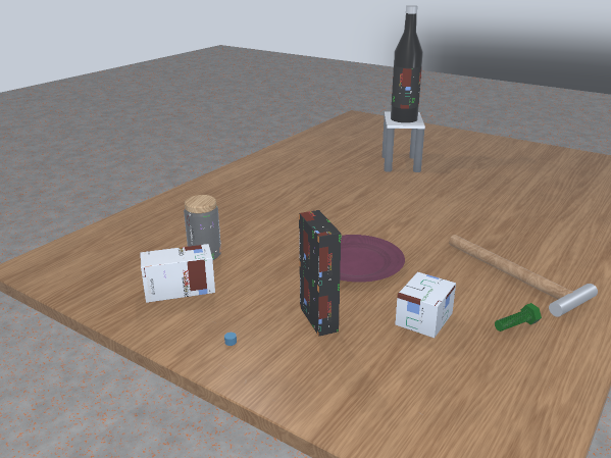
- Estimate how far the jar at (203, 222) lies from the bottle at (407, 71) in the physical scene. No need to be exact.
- ~742 mm
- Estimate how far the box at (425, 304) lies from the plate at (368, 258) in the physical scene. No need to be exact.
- ~272 mm
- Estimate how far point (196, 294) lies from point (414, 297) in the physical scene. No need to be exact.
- ~408 mm
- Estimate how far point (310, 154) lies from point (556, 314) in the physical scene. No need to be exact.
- ~964 mm
